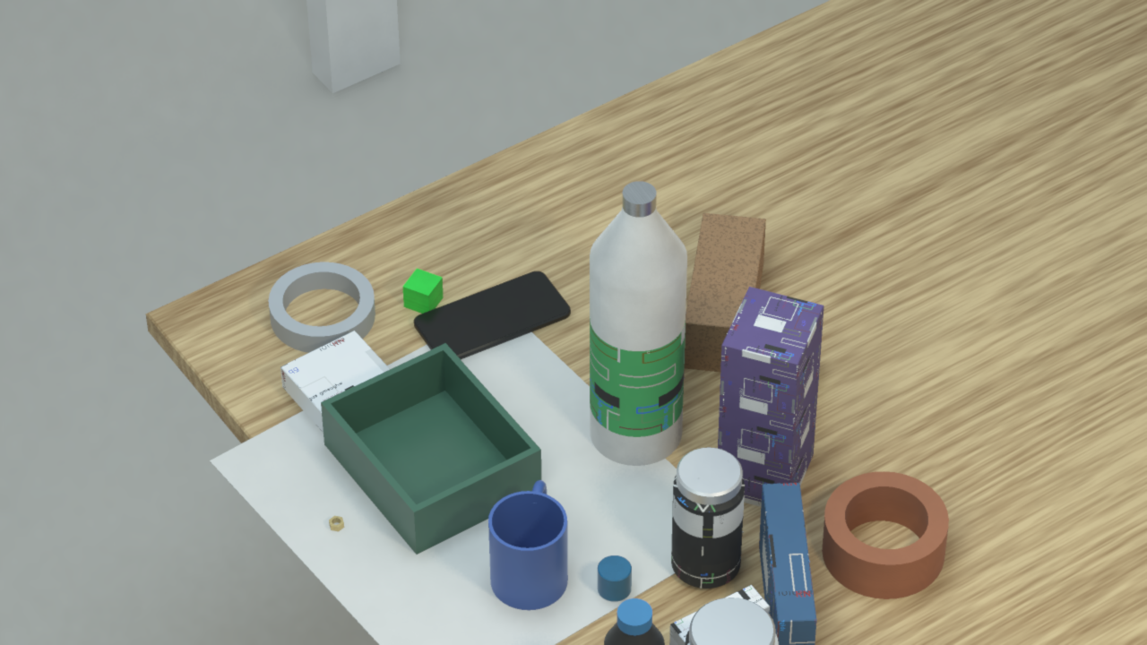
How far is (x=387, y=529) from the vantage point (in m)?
3.000

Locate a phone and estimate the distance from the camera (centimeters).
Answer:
(494, 315), 318.4 centimeters

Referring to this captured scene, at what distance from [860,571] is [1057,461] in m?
0.257

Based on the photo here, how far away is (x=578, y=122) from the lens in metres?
3.398

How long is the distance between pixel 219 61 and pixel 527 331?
1.413 m

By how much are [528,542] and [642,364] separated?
0.194m

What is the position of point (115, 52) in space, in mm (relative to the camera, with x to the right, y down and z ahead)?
(-633, -373, 4479)

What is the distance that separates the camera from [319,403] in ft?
10.081

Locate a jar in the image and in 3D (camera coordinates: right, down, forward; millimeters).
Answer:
(707, 518), at (119, 174, 2872)

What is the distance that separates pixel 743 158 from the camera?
3358 millimetres

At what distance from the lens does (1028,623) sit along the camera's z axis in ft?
9.582

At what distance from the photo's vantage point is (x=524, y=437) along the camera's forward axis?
9.846 feet

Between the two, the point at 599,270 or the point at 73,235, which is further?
the point at 73,235

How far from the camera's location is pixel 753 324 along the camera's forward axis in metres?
2.904

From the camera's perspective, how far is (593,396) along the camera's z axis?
3026mm

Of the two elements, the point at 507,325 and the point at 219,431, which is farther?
the point at 219,431

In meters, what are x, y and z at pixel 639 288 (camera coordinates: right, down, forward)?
(0.059, -0.031, 2.889)

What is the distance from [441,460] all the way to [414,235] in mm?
314
